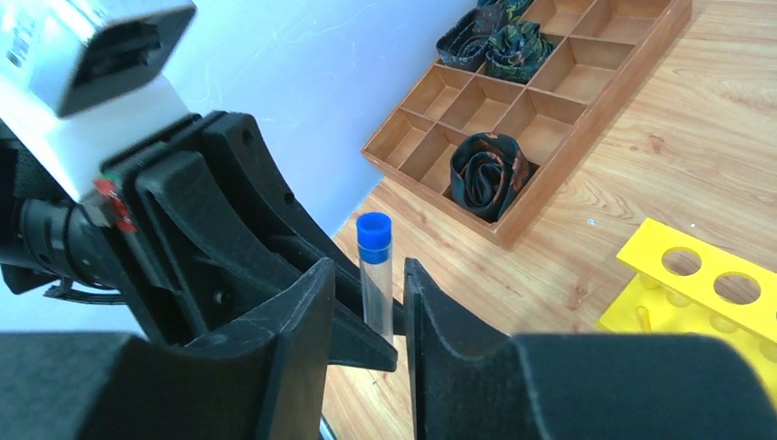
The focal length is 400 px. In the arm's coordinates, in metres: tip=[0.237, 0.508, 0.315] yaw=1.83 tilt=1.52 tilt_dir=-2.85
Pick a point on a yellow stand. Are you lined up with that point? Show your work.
Yellow stand: at (667, 302)
Spot straight below the gripper: (378, 276)
Gap right in the picture ≈ 0.116 m
Gap up in the picture ≈ 0.063 m (measured parallel to the ground, though from here the point appears below the landing spot)
Picture right, in the arm's axes = (cos(yaw), sin(yaw)) = (cos(1.83), sin(1.83)) = (-0.256, 0.967)
Picture up, in the arm's axes = (-sin(yaw), cos(yaw)) = (-0.967, -0.256)
Move = gap right × picture right + gap up × picture up = 0.116 × (-0.256, 0.967) + 0.063 × (-0.967, -0.256) = (-0.091, 0.096) m
Target = tip + move = (0.237, 0.508) + (-0.091, 0.096) = (0.146, 0.604) m
Distance to move = √((-0.091)² + 0.096²) = 0.132 m
Lined up (within 0.02 m)? 0.132 ≥ 0.02, so no
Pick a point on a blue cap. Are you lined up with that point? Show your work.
Blue cap: at (373, 224)
Spot straight below the gripper: (378, 276)
Gap right in the picture ≈ 0.009 m
Gap up in the picture ≈ 0.011 m
Picture right, in the arm's axes = (cos(yaw), sin(yaw)) = (cos(1.83), sin(1.83)) = (-0.256, 0.967)
Picture up, in the arm's axes = (-sin(yaw), cos(yaw)) = (-0.967, -0.256)
Move = gap right × picture right + gap up × picture up = 0.009 × (-0.256, 0.967) + 0.011 × (-0.967, -0.256) = (-0.013, 0.006) m
Target = tip + move = (0.237, 0.508) + (-0.013, 0.006) = (0.224, 0.514) m
Distance to move = √((-0.013)² + 0.006²) = 0.014 m
Lined up (within 0.02 m)? 0.014 < 0.02, so yes
